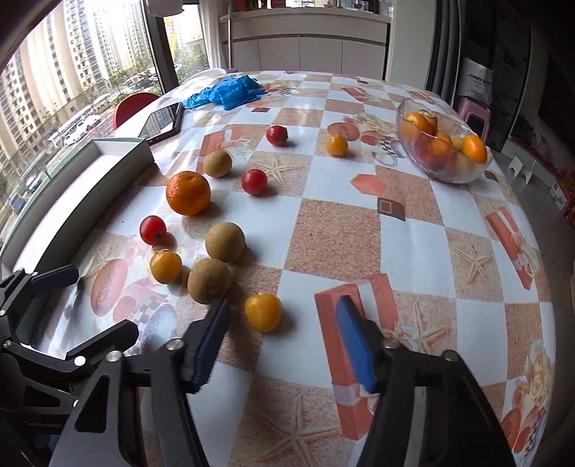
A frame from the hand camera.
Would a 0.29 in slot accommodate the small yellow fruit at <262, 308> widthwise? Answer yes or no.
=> no
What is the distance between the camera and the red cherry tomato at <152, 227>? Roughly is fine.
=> about 6 in
